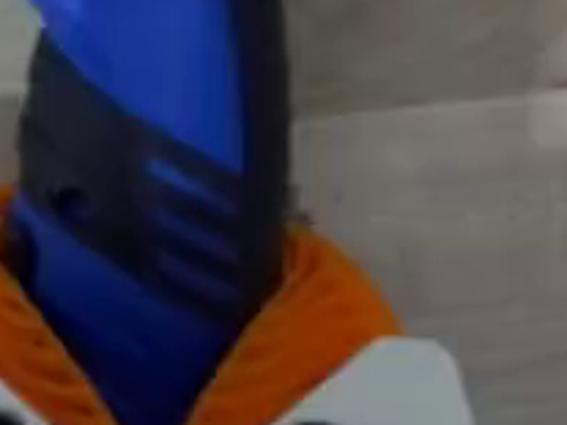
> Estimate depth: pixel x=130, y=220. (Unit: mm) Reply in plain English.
Relative to the camera, pixel x=130, y=220 sits at a depth of 169 millimeters.
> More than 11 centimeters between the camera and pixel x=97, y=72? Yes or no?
Yes
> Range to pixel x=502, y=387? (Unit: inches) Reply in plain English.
The distance from the camera to pixel x=502, y=387 is 9.4 inches.
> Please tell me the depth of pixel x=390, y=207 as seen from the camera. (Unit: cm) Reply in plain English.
Relative to the camera, pixel x=390, y=207 sits at a depth of 21.2 centimeters.
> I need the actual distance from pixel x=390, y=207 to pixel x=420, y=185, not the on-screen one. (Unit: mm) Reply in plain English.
The distance separating pixel x=390, y=207 and pixel x=420, y=185 is roughly 7 millimeters.
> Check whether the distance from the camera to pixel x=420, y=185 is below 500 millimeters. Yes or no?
Yes
